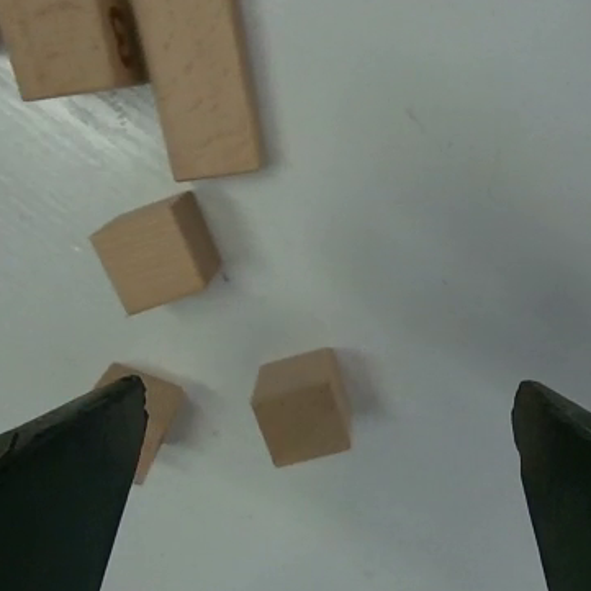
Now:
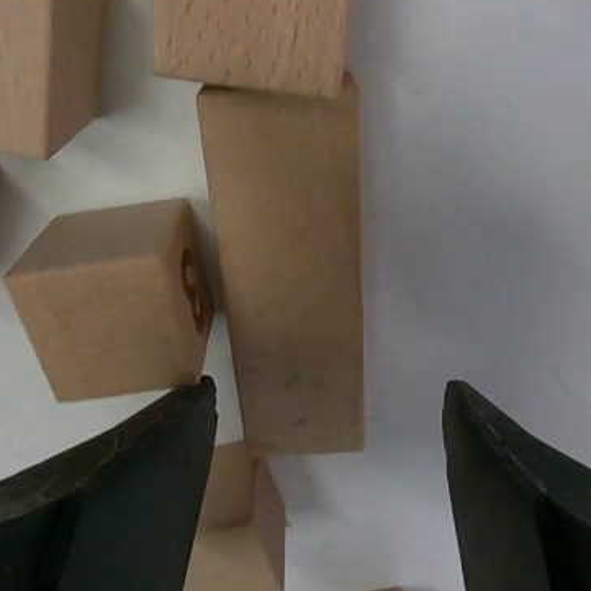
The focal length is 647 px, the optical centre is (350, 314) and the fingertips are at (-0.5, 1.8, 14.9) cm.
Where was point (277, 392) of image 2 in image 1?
[187, 113]
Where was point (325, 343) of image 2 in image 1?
[216, 67]
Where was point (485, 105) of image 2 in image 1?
out of view
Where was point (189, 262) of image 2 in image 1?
[116, 17]
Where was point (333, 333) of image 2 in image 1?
[220, 59]
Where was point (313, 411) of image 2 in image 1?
[216, 129]
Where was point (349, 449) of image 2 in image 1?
[249, 170]
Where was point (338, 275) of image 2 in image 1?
[215, 9]
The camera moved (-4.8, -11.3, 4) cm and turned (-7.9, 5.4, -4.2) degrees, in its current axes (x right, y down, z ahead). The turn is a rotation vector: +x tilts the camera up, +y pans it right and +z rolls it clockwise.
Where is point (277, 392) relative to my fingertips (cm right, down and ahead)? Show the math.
Same point in image 1: (187, 113)
Lens distortion: small
With the camera's turn undone = (187, 113) rotated by (7.9, -5.4, 4.2) degrees = (129, -13)
Shift in y = -13 - 392 = -405 px
Pixels from centre = -13 - 314 = -327 px
Depth = (focal length * move down - pixels from centre * move ahead) / shift = (647 * (-11.3) - (-327) * 4) / (-405) = (-7311.1 - (-1308)) / (-405) = -6003.1 / (-405) = 14.8 cm
Right of the camera = (x - centre x) * depth / focal length = (277 - 350) * 14.8 / 647 = -1.7 cm
Down from the camera = (y - centre y) * depth / focal length = (392 - 314) * 14.8 / 647 = 1.8 cm
Offset = (right, down, depth) - fingertips = (-1.7, 1.8, 14.8) - (-0.5, 1.8, 14.9) = (-1.2, 0.0, -0.1) cm
Between the fingers? yes
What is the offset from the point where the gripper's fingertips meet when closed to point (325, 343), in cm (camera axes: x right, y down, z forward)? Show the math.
Same point in image 1: (216, 67)
Lens distortion: small
With the camera's turn undone = (216, 67) rotated by (7.9, -5.4, 4.2) degrees = (163, -62)
Shift in y = -62 - 343 = -405 px
Pixels from centre = -62 - 314 = -376 px
Depth = (focal length * move down - pixels from centre * move ahead) / shift = (647 * (-11.3) - (-376) * 4) / (-405) = (-7311.1 - (-1504)) / (-405) = -5807.1 / (-405) = 14.3 cm
Right of the camera = (x - centre x) * depth / focal length = (325 - 350) * 14.3 / 647 = -0.6 cm
Down from the camera = (y - centre y) * depth / focal length = (343 - 314) * 14.3 / 647 = 0.6 cm
Offset = (right, down, depth) - fingertips = (-0.6, 0.6, 14.3) - (-0.5, 1.8, 14.9) = (-0.1, -1.2, -0.6) cm
Between the fingers? maybe
